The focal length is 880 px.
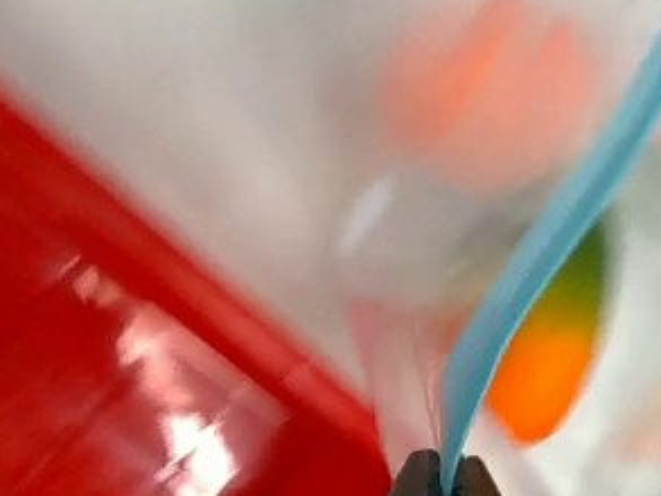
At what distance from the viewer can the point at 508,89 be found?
15.32 inches

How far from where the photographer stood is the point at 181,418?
0.349 m

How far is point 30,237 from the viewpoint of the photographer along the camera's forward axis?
1.086 ft

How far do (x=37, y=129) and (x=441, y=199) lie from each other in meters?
0.175

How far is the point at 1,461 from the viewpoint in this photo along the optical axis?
33.0 centimetres

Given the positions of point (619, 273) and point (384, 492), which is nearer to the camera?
point (384, 492)

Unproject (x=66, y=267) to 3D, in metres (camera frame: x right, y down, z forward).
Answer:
(-0.094, 0.008, 0.335)

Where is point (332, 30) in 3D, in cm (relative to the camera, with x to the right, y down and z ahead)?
(0.2, -8.5, 36.6)

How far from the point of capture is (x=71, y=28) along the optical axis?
338mm

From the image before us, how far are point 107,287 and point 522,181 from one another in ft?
0.590

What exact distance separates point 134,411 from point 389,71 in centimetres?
17.0

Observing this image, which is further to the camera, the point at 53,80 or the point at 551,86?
the point at 551,86

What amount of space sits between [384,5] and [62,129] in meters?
0.134

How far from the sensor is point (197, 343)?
35.0 cm

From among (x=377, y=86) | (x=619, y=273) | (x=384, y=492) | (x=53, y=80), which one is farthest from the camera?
(x=619, y=273)

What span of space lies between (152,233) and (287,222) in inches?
3.87

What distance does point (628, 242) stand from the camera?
414 millimetres

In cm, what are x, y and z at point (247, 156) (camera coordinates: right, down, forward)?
(-3.1, -3.4, 35.8)

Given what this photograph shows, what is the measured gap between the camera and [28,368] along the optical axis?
1.088 feet

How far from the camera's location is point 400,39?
374 millimetres

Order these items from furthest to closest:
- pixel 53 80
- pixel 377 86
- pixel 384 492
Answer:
1. pixel 377 86
2. pixel 53 80
3. pixel 384 492

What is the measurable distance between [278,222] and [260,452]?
0.093m
